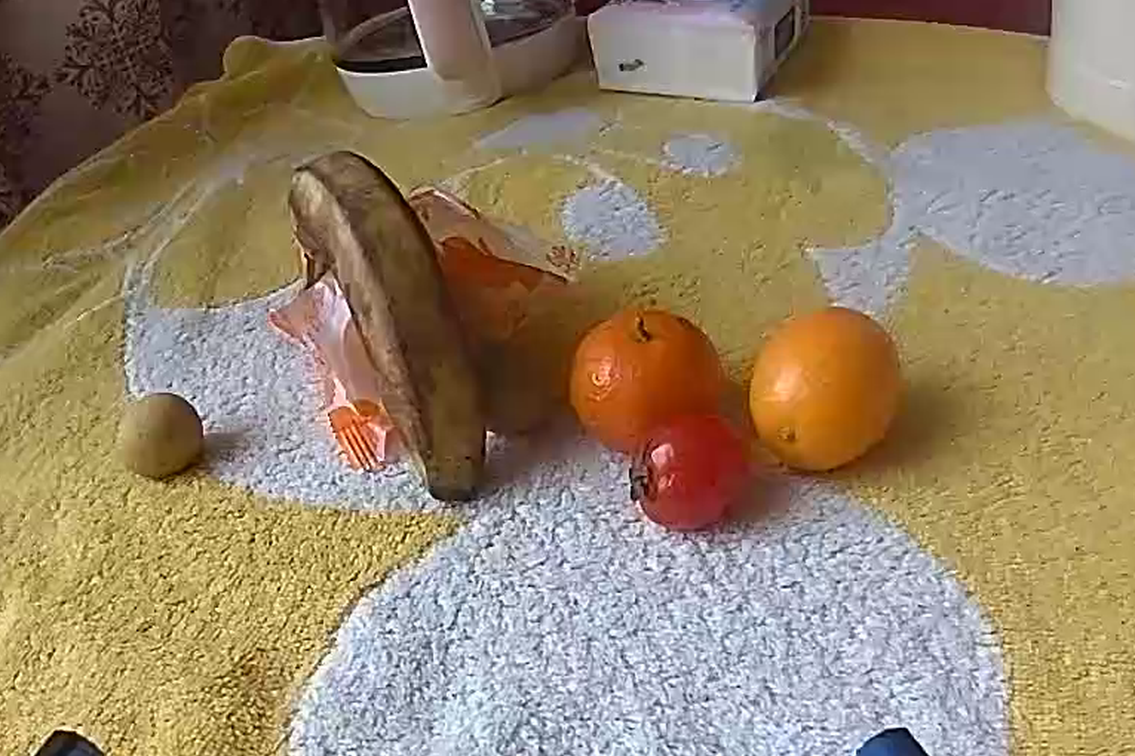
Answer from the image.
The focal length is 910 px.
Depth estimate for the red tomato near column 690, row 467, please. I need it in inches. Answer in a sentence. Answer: It's about 8.2 inches away.
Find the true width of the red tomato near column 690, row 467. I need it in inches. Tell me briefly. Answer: 1.0 inches
